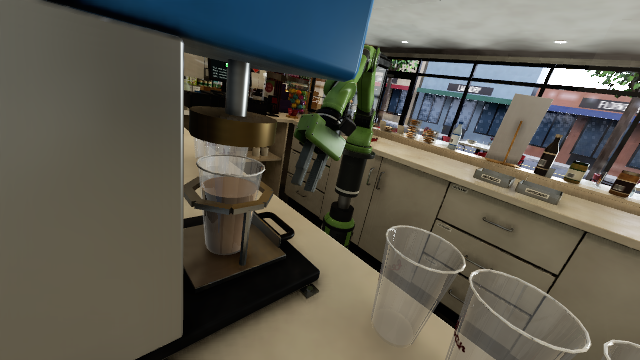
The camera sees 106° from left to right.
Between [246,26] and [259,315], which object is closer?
[246,26]

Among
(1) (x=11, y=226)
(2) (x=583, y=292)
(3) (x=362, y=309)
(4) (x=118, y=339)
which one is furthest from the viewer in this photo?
(2) (x=583, y=292)

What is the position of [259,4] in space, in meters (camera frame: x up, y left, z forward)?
(0.133, 0.046, 0.186)

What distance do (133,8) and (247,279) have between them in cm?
31.4

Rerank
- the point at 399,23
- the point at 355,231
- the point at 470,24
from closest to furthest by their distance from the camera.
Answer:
the point at 355,231 < the point at 470,24 < the point at 399,23

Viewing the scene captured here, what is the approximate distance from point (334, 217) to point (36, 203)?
1.049m

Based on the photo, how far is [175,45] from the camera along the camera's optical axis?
16.1cm

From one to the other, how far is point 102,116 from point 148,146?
0.030m

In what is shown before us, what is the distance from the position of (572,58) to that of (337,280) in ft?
22.108

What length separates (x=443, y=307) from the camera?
5.002 ft

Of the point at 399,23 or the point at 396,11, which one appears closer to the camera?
the point at 396,11

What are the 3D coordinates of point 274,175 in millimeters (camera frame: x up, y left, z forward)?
(47, 474, 2550)

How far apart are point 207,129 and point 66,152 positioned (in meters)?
0.145

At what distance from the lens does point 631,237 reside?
3.003 ft

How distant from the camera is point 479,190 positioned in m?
1.244

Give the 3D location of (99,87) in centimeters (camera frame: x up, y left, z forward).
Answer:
(5.4, 13.0, 14.4)

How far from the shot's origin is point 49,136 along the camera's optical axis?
0.138 meters

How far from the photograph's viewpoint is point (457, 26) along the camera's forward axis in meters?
4.154

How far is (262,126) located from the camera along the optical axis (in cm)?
30.1

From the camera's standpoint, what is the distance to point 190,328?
0.266m

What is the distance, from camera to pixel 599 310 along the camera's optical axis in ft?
3.268

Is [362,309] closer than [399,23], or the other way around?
[362,309]

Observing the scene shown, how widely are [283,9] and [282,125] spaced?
2223mm
